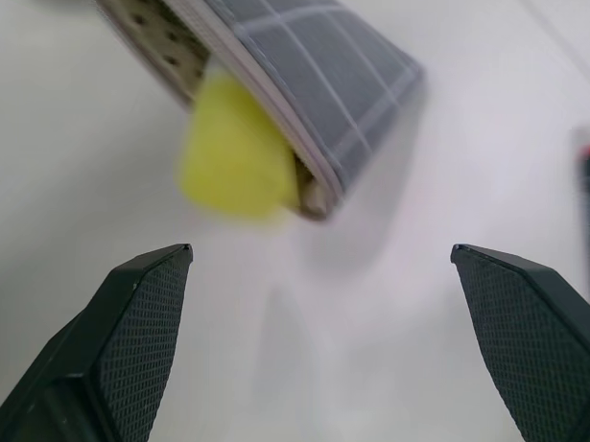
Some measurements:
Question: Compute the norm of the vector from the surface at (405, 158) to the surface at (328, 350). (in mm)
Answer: ~99 mm

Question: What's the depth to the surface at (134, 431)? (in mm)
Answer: ~65 mm

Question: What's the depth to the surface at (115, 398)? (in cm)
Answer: ~6.0 cm

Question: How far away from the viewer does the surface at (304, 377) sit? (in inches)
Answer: ~6.1 in

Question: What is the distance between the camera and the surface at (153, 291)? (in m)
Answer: ~0.076 m

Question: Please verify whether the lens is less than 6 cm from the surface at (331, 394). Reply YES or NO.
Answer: NO

